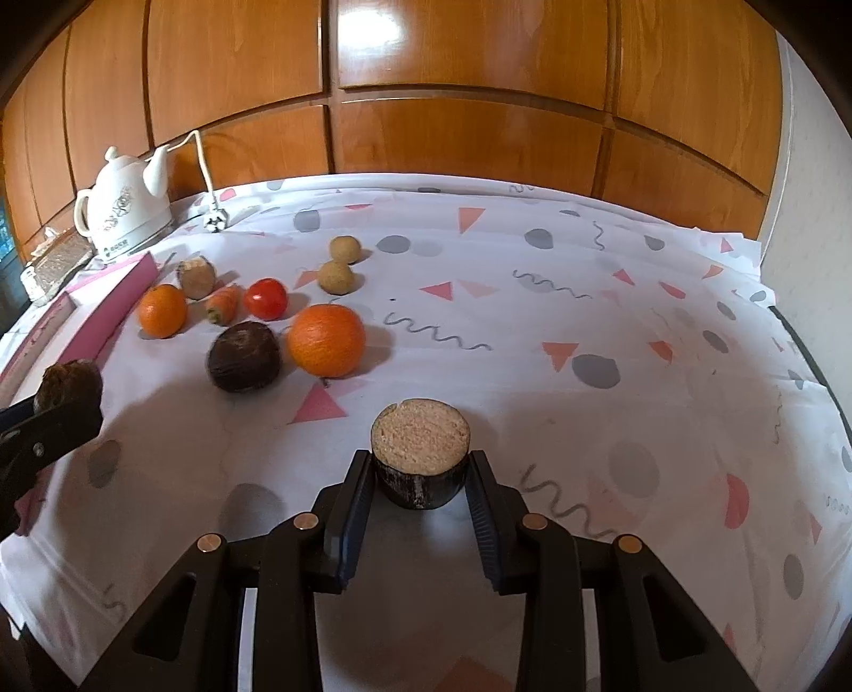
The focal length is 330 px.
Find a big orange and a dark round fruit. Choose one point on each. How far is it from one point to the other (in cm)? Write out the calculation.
Big orange: at (326, 337), depth ≈ 14.7 cm
Dark round fruit: at (244, 359), depth ≈ 14.5 cm
Offset across the image ≈ 4.4 cm
Depth offset = 14.7 - 14.5 = 0.2 cm
Total distance = √(offset across the image² + depth offset²) = √(4.4² + 0.2²) = 4.4 cm
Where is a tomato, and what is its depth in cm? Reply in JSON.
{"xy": [264, 298], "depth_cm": 19.1}
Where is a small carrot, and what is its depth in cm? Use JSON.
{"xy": [223, 304], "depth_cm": 19.0}
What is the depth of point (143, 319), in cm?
17.0
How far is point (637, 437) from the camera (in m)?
0.138
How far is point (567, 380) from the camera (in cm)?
16.7
